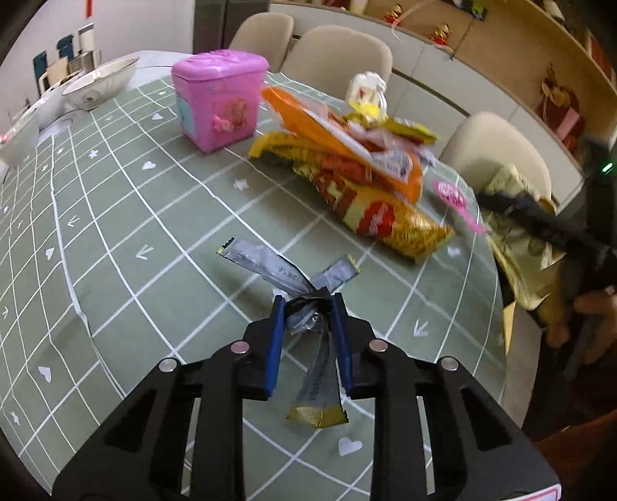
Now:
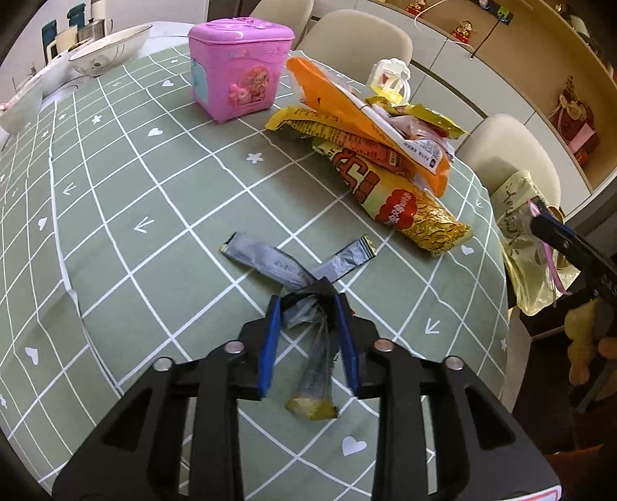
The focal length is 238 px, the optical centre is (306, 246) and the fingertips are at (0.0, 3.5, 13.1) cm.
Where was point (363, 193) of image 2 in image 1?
[342, 209]
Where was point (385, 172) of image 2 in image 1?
[361, 186]
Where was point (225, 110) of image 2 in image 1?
[211, 141]
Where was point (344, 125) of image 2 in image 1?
[320, 146]
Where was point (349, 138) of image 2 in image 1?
[326, 158]
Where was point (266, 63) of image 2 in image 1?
[244, 94]
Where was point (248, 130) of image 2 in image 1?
[234, 159]
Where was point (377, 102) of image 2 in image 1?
[354, 118]
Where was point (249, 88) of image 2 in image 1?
[231, 119]
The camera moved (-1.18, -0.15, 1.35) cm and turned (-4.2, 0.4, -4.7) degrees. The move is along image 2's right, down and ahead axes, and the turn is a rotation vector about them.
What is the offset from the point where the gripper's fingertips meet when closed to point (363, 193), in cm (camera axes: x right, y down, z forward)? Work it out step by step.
In image 1: (342, 209)
Lens distortion: small
Corrected for the turn = (342, 209) rotated by (4.2, -0.4, 4.7) degrees = (344, 194)
Shift in x = 344 - 363 = -19 px
Pixels from centre = 344 - 306 = 38 px
Depth = (focal length * move right - pixels from centre * move ahead) / shift = (238 * (-1.18) - 38 * 1.35) / (-19) = (-280.84 - 51.3) / (-19) = -332.14 / (-19) = 17.5 cm
Right of the camera = (x - centre x) * depth / focal length = (363 - 306) * 17.5 / 238 = 4.2 cm
Down from the camera = (y - centre y) * depth / focal length = (193 - 246) * 17.5 / 238 = -3.9 cm
Offset = (right, down, depth) - fingertips = (4.2, -3.9, 17.5) - (0.0, 3.5, 13.1) = (4.2, -7.4, 4.4) cm
Would closing now pinch that exact spot? no
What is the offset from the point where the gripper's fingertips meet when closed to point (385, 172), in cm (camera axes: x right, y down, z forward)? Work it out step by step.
In image 1: (361, 186)
Lens distortion: too large to triangulate
Depth ≈ 16.9 cm
Right of the camera ≈ 6.0 cm
Down from the camera ≈ -5.6 cm
Offset = (right, down, depth) - fingertips = (6.0, -5.6, 16.9) - (0.0, 3.5, 13.1) = (6.0, -9.1, 3.8) cm
Would closing now pinch that exact spot? no
